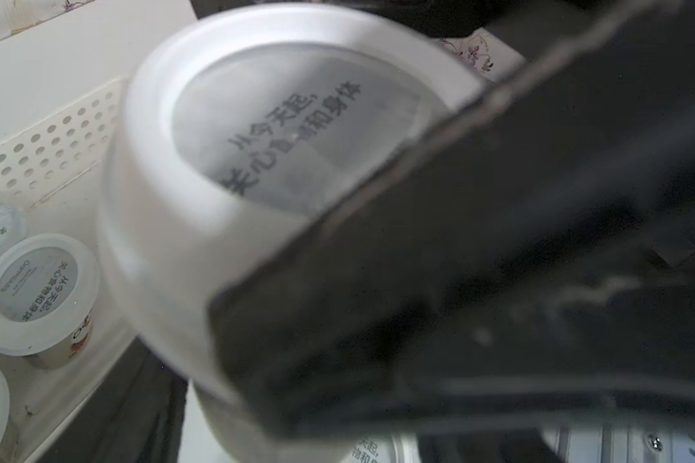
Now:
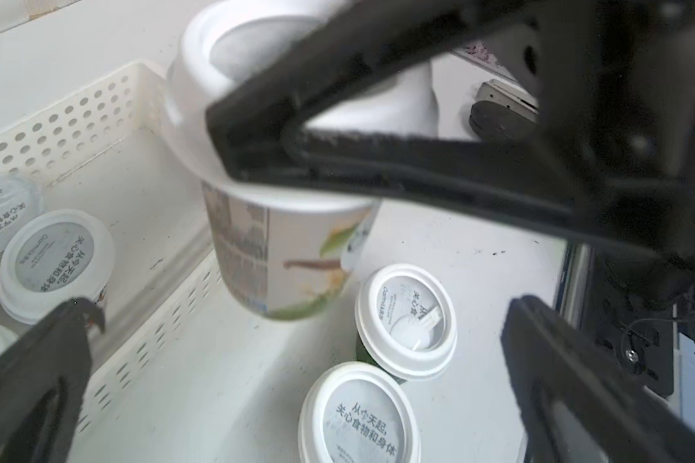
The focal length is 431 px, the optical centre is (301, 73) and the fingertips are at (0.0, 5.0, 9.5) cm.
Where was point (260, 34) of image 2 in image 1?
[244, 71]
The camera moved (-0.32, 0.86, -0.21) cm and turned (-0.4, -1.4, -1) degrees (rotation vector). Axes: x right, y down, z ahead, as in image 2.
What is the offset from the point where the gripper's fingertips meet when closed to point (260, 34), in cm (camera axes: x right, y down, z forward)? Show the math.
Match in image 1: (244, 71)
Lens distortion: small
With the camera's turn undone = (244, 71) rotated by (0.4, 1.4, 1) degrees = (255, 67)
Disparity in y = 67 - 34 = 33 px
Pixels from centre = 67 - 73 = -6 px
Depth = (focal length × move down - pixels from centre × move ahead) / disparity = (431 × 0.86 - (-6) × (-0.21)) / 33 = (370.66 - 1.26) / 33 = 369.4 / 33 = 11.2 cm
Right of the camera = (x - centre x) × depth / focal length = (260 - 301) × 11.2 / 431 = -1.1 cm
Down from the camera = (y - centre y) × depth / focal length = (34 - 73) × 11.2 / 431 = -1.0 cm
Offset = (right, down, depth) - fingertips = (-1.1, -1.0, 11.2) - (0.0, 5.0, 9.5) = (-1.1, -6.0, 1.7) cm
Would closing now pinch that exact spot? no
